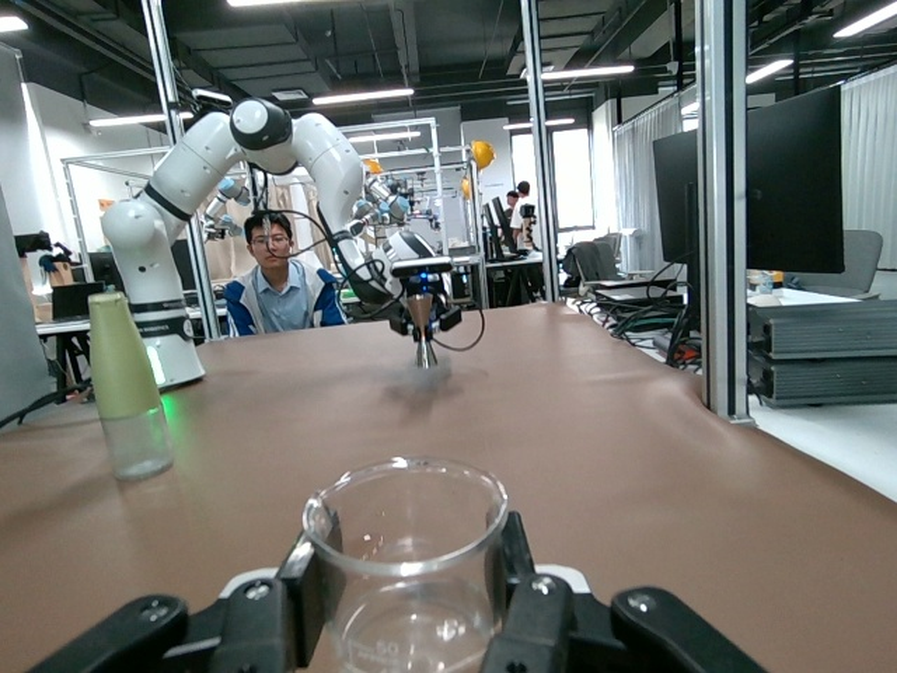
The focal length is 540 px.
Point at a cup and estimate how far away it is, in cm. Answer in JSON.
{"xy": [402, 533], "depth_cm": 16.1}
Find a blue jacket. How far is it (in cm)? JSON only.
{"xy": [241, 293], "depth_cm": 217.3}
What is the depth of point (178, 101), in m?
1.71
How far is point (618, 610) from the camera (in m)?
0.11
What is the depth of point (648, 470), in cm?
57.0
